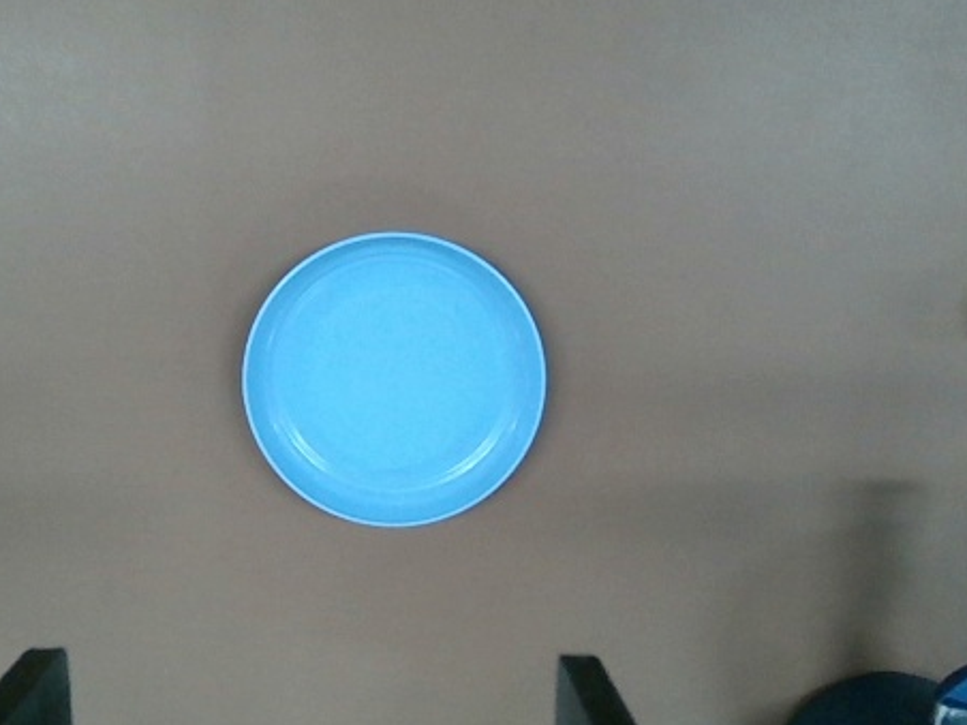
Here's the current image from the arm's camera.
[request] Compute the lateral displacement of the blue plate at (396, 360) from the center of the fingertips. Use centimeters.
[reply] right 2.9
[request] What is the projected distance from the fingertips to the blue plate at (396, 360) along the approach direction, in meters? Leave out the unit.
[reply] 0.400
